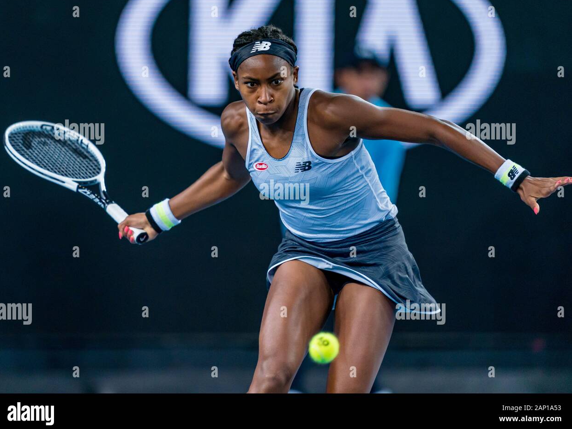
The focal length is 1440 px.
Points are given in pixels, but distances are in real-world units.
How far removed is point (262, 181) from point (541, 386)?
3516 mm

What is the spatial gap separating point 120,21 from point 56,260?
1592 millimetres

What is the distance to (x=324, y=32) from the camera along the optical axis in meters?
8.91

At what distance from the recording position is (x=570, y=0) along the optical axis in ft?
29.8

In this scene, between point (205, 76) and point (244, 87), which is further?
point (205, 76)

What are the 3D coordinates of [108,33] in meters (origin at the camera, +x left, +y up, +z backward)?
(1.12, 1.14, -9.05)

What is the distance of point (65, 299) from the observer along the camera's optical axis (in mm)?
9327

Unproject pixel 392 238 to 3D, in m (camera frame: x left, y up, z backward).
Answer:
(-0.41, -0.09, -5.55)

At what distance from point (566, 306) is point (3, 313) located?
12.1 ft

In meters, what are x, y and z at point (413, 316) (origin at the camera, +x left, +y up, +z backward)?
(-0.83, -0.66, -9.27)

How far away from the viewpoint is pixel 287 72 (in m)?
5.10

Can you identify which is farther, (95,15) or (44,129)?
(95,15)

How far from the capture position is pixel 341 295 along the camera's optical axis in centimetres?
539

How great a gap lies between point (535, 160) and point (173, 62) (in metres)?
2.41

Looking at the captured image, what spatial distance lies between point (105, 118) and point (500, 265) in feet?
8.94

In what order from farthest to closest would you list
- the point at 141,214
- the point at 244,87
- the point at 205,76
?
the point at 205,76
the point at 141,214
the point at 244,87

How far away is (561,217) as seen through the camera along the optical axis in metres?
9.34

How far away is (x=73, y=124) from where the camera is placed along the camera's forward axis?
9139 millimetres

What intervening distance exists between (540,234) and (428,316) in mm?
948

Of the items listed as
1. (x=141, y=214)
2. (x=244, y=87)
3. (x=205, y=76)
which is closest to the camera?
(x=244, y=87)

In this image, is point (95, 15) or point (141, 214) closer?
point (141, 214)

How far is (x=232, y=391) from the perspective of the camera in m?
8.26

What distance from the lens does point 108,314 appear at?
9.34 m
